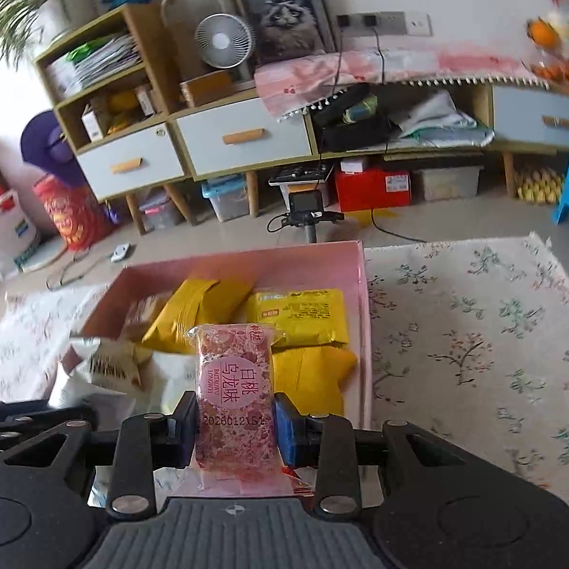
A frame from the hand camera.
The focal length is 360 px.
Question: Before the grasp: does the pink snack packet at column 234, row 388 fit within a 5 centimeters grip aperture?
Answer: yes

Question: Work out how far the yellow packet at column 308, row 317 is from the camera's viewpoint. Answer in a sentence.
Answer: From where the picture was taken, the yellow packet at column 308, row 317 is about 27.4 centimeters away.

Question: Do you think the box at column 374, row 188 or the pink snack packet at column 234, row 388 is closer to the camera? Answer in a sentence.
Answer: Between the box at column 374, row 188 and the pink snack packet at column 234, row 388, the one that comes first in depth is the pink snack packet.

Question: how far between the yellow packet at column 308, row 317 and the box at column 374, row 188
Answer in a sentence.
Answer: The actual distance between the yellow packet at column 308, row 317 and the box at column 374, row 188 is close to 84.2 centimeters.

